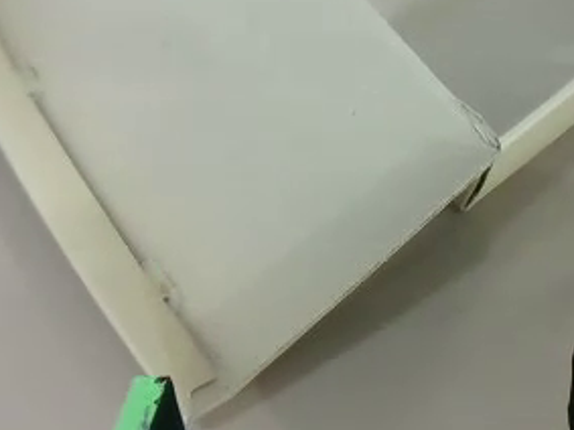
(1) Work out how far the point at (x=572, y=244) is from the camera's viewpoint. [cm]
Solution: 42.8 centimetres
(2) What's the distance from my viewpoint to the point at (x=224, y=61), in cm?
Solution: 38.7 centimetres
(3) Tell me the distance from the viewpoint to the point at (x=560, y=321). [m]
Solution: 0.417 metres
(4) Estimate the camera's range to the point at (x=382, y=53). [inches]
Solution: 13.4 inches
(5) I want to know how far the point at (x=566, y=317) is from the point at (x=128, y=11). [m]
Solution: 0.320 metres
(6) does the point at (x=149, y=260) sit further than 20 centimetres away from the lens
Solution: yes
